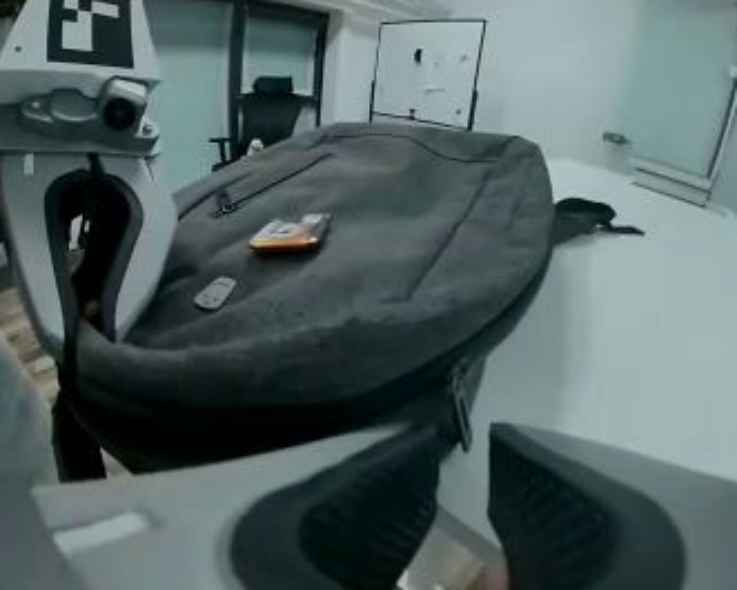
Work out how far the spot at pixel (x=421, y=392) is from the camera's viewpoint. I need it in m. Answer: It's about 0.12 m away.
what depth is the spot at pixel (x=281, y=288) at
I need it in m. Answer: Looks like 0.18 m.
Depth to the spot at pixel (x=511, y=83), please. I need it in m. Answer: About 2.55 m.
